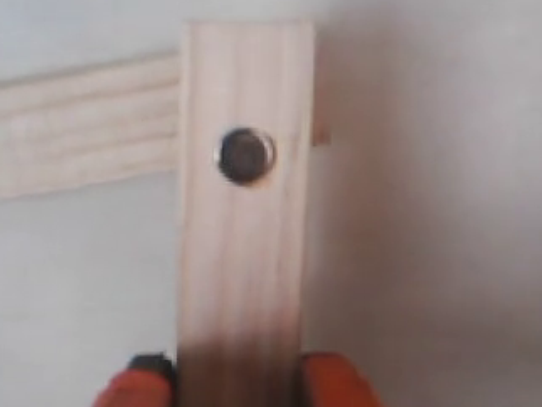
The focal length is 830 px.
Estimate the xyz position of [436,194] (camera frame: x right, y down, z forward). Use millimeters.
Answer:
(27, -2, 136)

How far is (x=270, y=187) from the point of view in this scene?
0.10 meters

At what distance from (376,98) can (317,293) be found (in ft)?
0.11

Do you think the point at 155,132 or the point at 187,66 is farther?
the point at 155,132

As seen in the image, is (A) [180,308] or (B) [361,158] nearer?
(A) [180,308]

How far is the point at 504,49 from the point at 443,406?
6.1 cm

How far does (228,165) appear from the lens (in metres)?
0.10

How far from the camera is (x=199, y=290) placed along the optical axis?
4.15 inches

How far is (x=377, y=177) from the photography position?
13.6 cm

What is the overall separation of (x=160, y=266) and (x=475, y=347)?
5.5 centimetres

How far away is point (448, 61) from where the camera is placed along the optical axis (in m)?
0.13

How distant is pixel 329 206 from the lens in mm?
137

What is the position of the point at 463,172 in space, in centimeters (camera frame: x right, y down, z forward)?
(3.1, -0.5, 13.5)

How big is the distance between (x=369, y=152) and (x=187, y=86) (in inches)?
1.70

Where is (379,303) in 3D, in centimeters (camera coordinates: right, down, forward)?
(1.8, 1.7, 14.1)

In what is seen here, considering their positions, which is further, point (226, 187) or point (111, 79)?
point (111, 79)

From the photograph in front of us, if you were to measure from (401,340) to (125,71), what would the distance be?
64 millimetres

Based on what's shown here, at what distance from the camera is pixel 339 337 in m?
0.14

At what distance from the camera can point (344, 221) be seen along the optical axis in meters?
0.14

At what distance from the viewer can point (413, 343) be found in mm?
143

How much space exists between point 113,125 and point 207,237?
3.5cm
